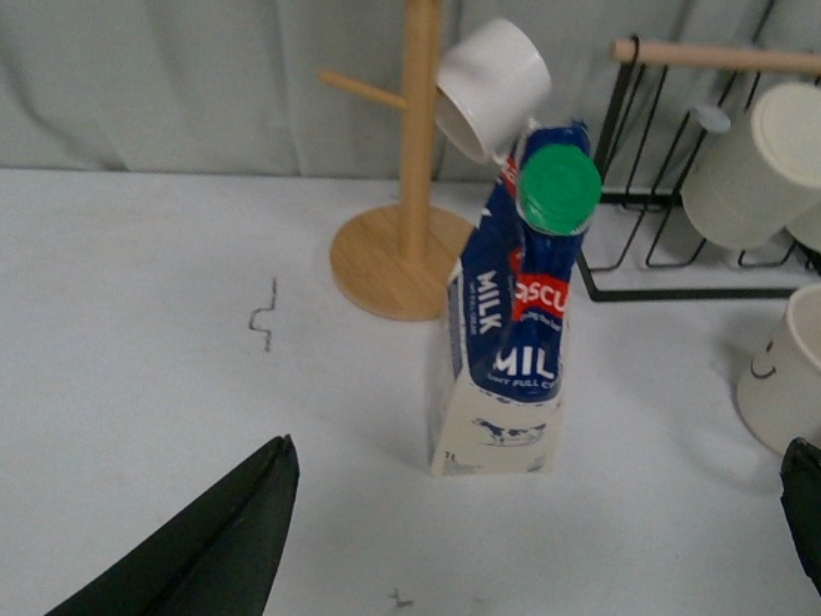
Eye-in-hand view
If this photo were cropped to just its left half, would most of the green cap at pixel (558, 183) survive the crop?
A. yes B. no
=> B.
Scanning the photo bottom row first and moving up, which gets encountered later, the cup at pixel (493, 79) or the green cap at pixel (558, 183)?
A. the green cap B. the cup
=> B.
